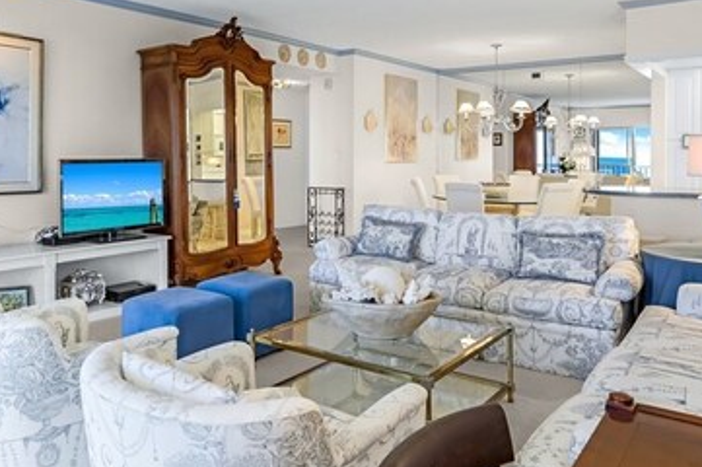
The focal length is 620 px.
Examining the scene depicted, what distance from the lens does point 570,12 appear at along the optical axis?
591 cm

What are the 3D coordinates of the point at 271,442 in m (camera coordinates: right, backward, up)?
(-0.15, -1.19, -0.39)

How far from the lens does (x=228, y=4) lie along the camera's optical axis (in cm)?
524

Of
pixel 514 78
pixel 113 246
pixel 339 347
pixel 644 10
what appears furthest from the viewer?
pixel 514 78

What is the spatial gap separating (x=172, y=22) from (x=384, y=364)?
4.14 m

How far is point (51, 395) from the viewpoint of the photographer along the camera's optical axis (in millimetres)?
1859

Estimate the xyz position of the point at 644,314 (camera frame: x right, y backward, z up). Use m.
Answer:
(1.46, -3.36, -0.39)

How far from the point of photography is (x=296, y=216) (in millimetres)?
10036

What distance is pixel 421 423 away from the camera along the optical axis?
1806 mm

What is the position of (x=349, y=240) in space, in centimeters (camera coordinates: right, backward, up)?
(-3, -488, -4)

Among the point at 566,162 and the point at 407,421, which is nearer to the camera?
the point at 407,421

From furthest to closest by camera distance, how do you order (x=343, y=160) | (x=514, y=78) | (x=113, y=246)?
1. (x=514, y=78)
2. (x=343, y=160)
3. (x=113, y=246)

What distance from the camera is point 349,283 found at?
2937 mm

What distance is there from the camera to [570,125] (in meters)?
13.0

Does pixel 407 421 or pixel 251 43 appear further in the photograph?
pixel 251 43

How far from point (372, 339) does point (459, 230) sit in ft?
6.25

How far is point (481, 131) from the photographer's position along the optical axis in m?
11.2

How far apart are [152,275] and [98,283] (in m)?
0.53

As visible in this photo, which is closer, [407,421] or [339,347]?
[407,421]

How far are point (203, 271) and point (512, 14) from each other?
12.4 ft

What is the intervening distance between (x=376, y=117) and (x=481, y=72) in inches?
97.5

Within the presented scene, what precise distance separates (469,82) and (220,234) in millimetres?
6254

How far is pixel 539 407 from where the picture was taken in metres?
3.21
